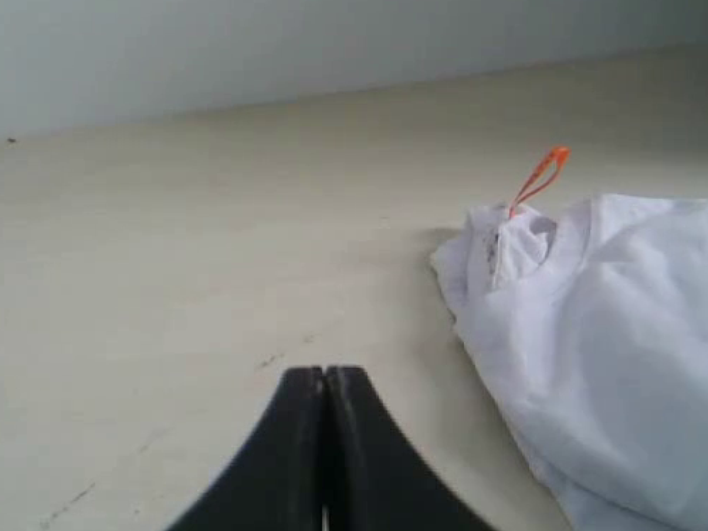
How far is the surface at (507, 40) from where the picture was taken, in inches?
26.0in.
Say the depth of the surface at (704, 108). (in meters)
0.578m.
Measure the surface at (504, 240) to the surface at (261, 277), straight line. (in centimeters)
15.3cm.
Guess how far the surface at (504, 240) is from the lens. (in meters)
0.396m.
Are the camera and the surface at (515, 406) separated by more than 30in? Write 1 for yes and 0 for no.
0
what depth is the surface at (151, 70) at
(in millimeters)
630mm.
